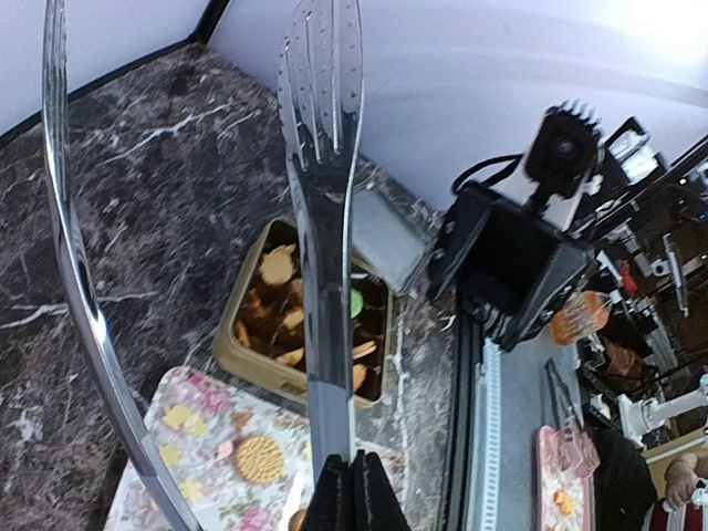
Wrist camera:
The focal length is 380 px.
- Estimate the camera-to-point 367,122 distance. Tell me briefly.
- 79.4 cm from the camera.
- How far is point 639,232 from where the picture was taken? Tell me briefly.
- Roughly 74.2 cm.
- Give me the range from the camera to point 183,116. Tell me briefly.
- 52.1 cm or so.
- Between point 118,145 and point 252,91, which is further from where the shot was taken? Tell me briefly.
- point 252,91
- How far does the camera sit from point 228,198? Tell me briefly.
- 49.2 cm, roughly.
